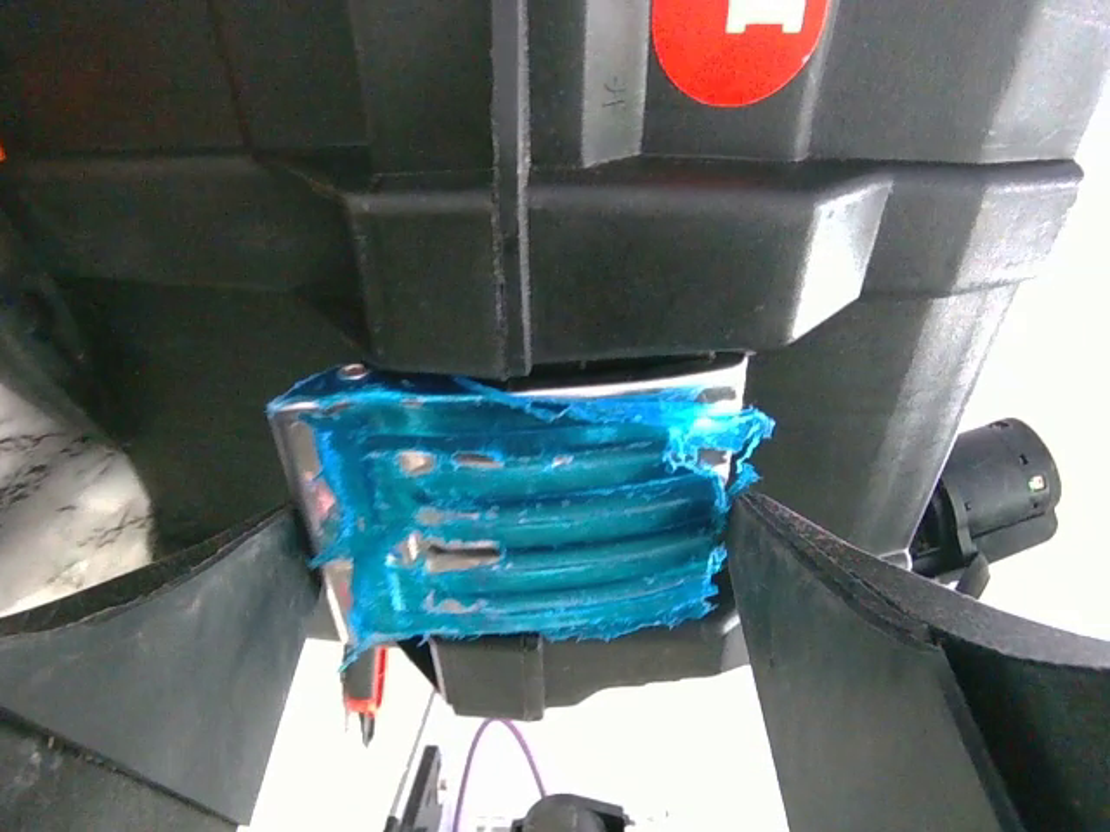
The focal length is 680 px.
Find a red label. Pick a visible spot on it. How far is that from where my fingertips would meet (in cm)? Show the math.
Where the fingertips would meet: pixel (530, 510), depth ≈ 14.9 cm
Red label: pixel (731, 52), depth ≈ 10.3 cm
Ahead = object depth − fingertip depth = 10.3 − 14.9 = -4.6 cm
Right of the fingertips ≈ 3.3 cm
Down from the fingertips ≈ -7.6 cm
Total distance = √(ahead² + right² + down²) = √((-4.6)² + 3.3² + (-7.6)²) = 9.5 cm
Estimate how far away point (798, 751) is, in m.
0.105
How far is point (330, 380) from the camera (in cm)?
11.7
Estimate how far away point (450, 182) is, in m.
0.099
